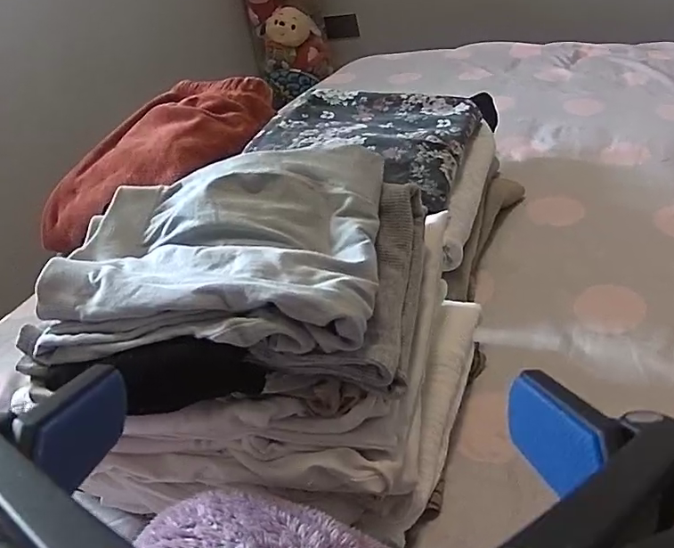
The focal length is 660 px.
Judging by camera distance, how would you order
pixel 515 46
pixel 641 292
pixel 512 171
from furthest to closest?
pixel 515 46, pixel 512 171, pixel 641 292

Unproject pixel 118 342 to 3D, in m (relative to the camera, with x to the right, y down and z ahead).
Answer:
(-0.128, 0.042, 0.378)

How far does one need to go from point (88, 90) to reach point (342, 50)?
0.997 meters

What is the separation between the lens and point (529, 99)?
1.040 metres

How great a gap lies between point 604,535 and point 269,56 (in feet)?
7.746

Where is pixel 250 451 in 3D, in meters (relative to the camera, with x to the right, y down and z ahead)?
(-0.051, 0.106, 0.388)

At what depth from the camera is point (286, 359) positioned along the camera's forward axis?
0.363m

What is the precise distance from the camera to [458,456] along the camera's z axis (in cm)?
49.0

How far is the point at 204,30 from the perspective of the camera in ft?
6.870

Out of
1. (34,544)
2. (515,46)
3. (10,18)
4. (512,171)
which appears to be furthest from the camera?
(10,18)

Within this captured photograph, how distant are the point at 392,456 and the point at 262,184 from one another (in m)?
0.197

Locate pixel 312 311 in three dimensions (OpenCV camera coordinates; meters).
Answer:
(-0.013, 0.019, 0.342)

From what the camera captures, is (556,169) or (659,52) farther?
(659,52)

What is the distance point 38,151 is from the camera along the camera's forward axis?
5.304 feet

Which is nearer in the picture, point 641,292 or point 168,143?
point 641,292

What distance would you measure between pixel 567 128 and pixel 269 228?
2.154 ft

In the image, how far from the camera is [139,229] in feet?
1.537

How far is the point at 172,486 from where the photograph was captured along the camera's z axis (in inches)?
16.73

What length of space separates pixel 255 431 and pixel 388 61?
1185 mm

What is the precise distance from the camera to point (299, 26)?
219.2 centimetres

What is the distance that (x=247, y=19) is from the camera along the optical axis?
226.9 cm

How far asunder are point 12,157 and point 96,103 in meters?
0.319

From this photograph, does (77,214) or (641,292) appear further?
(77,214)
